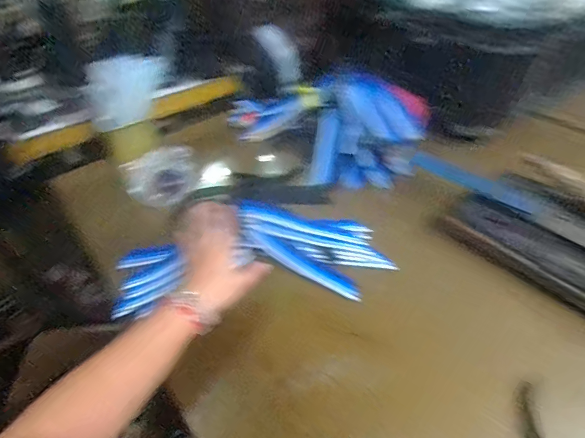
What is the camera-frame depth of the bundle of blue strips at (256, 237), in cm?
56.5
